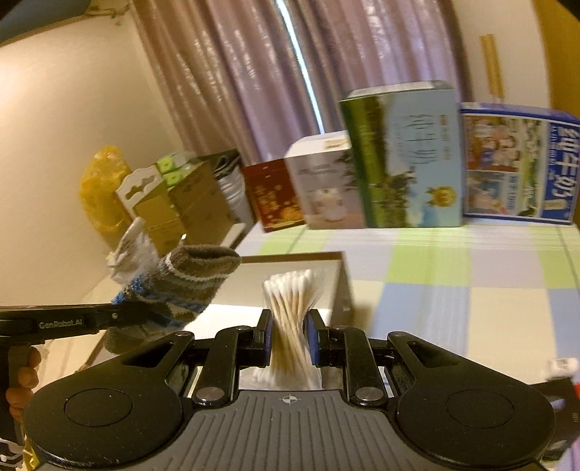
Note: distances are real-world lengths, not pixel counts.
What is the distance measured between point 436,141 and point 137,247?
3.714 feet

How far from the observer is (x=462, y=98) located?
94.1 centimetres

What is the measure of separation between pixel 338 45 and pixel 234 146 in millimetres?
909

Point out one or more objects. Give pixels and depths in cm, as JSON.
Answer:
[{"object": "checked cloth", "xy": [453, 290], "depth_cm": 36.3}]

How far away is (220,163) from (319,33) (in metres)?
0.886

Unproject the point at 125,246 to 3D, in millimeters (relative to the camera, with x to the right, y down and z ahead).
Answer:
(-688, -20, 1001)

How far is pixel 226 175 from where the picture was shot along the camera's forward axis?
144.3cm

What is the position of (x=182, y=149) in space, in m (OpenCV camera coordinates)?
(-0.761, -0.735, 1.757)

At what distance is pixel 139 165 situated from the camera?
1.536m

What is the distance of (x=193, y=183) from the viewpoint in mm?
1197

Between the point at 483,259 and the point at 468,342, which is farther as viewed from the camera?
the point at 483,259

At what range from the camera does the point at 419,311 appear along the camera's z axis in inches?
14.13

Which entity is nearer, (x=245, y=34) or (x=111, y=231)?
(x=245, y=34)

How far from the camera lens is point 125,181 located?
122.6 cm

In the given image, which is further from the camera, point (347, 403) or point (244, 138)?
point (244, 138)

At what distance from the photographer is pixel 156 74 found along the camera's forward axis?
1413mm

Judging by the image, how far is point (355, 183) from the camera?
0.493m

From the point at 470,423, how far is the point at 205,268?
190 mm
